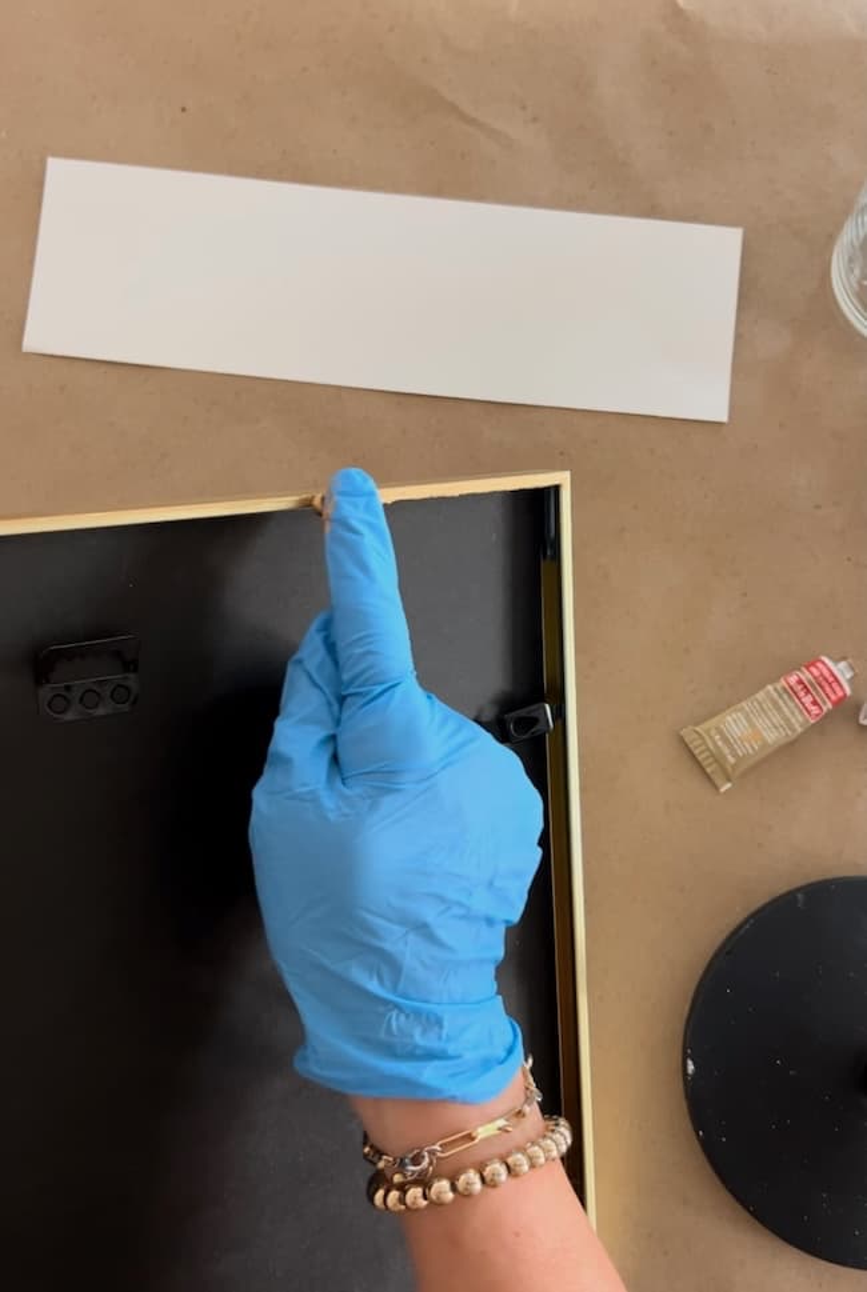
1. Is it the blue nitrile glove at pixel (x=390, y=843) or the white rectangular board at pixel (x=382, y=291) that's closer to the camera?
the blue nitrile glove
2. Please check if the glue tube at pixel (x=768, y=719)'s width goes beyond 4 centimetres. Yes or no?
no
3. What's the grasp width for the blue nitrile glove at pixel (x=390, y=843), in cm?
~9.0 centimetres
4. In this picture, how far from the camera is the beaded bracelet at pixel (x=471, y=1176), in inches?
~18.0 inches
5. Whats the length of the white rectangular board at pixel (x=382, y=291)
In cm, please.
~28.2 centimetres
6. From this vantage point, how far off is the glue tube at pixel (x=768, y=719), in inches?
~23.3 inches
